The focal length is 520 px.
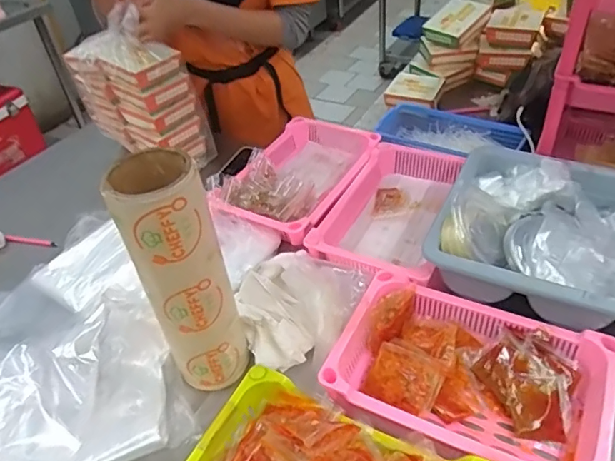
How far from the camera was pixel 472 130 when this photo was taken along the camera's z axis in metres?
0.982

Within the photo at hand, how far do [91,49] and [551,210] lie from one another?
2.634 feet

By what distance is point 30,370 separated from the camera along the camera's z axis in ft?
2.182

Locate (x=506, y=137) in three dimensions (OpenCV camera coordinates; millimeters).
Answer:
(366, -171, 948)

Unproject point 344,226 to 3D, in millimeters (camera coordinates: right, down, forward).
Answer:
(61, -6, 843)

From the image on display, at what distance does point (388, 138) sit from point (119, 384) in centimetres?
66.2

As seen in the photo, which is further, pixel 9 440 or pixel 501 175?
pixel 501 175

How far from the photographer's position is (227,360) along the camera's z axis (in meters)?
0.634

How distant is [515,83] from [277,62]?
51.4cm

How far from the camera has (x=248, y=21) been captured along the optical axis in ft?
3.222

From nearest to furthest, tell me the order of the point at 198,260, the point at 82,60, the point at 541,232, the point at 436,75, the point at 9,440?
the point at 198,260 → the point at 9,440 → the point at 541,232 → the point at 82,60 → the point at 436,75

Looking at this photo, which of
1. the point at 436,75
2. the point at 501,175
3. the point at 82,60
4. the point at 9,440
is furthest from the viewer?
the point at 436,75

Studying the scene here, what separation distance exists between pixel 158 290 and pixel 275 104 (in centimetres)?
66.7

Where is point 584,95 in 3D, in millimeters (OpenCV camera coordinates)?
(404, -196, 753)

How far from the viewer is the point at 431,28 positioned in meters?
1.113

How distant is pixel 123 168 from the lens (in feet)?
1.665

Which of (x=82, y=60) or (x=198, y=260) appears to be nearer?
(x=198, y=260)

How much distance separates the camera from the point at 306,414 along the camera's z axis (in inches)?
22.62

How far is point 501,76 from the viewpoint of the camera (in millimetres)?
1110

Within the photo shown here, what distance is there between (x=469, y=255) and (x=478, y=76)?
623mm

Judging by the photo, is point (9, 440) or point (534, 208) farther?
point (534, 208)

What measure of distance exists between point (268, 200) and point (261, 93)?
13.72 inches

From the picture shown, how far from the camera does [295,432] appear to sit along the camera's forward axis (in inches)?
21.45
